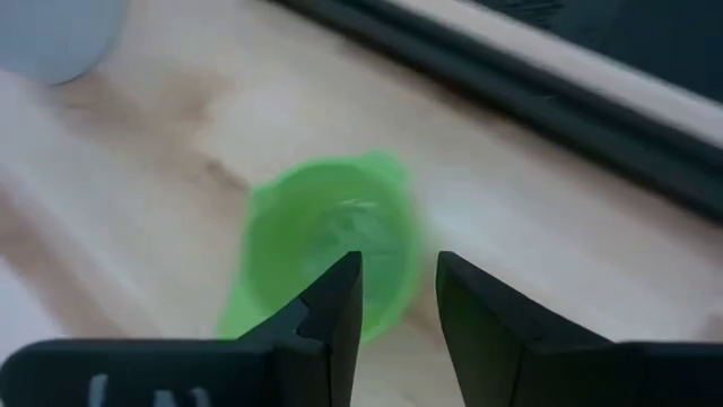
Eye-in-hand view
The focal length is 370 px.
**Question:** how much distance between gripper fingers and the light blue cup at column 59, row 33
1: 255 mm
2: 506 mm
**Answer:** 1

**Question:** how far ahead along the gripper direction is the green cup at column 332, row 209
1: 245 mm
2: 154 mm
3: 97 mm
4: 61 mm
**Answer:** 4

**Question:** Is the green cup at column 332, row 209 left or right of the robot hand?
1: left
2: right
**Answer:** 1

